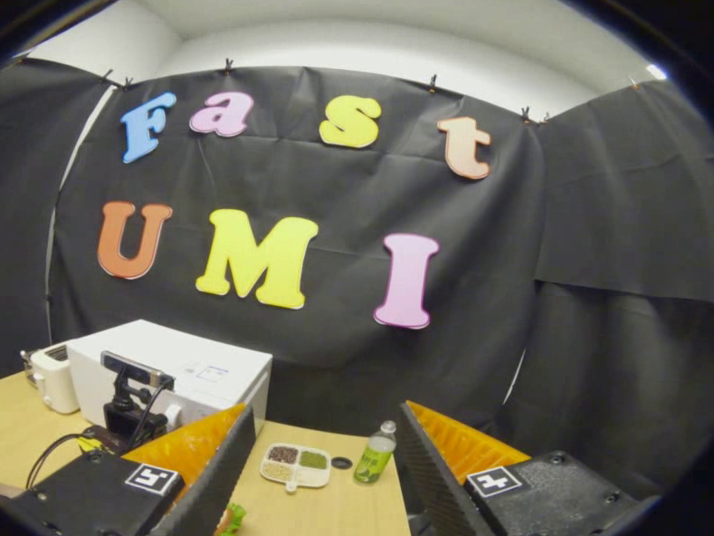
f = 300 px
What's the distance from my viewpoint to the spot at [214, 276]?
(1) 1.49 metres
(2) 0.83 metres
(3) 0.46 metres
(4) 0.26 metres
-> 2
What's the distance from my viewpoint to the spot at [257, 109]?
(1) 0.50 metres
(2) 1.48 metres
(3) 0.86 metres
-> 3
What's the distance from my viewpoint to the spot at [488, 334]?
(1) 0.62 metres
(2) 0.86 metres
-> 2
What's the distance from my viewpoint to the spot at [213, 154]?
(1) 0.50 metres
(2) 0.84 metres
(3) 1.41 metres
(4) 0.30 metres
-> 2
